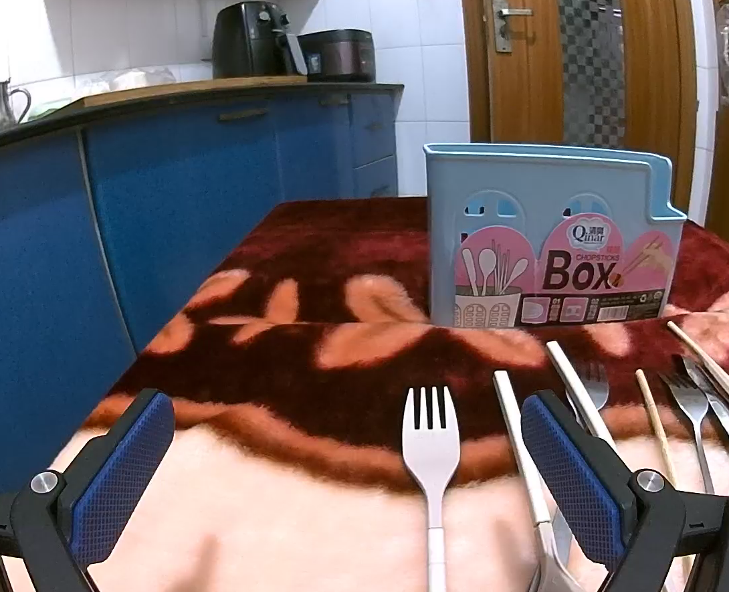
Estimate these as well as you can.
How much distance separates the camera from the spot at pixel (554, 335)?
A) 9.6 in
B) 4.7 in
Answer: A
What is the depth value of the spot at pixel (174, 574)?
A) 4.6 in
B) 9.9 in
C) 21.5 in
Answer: A
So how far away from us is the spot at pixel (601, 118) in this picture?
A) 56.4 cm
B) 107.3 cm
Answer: B
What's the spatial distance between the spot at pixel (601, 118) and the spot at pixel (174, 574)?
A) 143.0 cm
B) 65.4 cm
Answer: A
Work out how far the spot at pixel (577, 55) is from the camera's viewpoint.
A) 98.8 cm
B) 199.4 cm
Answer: A
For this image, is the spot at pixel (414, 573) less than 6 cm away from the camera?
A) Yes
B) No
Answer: B
